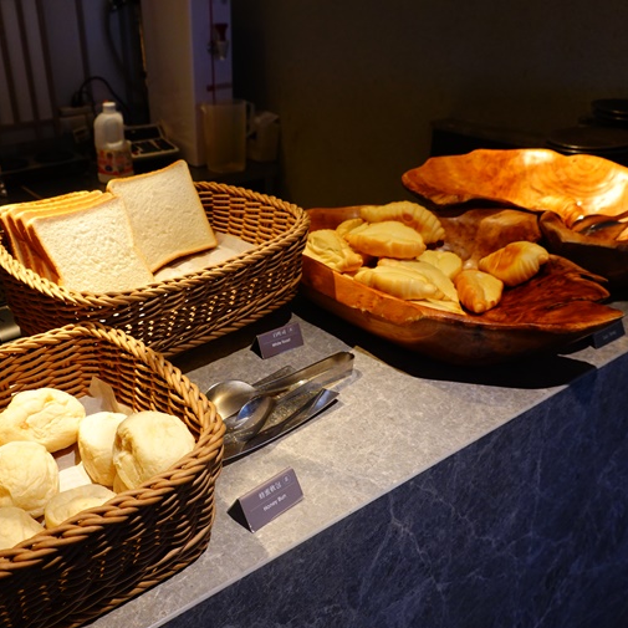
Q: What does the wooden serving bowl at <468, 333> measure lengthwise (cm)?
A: 39.4 cm.
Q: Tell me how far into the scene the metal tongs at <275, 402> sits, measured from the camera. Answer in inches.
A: 37.0 in.
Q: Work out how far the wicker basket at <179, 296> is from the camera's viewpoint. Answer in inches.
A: 37.8 in.
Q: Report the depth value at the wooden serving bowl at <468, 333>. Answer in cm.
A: 95.6 cm.
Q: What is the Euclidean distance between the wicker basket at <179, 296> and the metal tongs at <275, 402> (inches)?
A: 6.6 in.
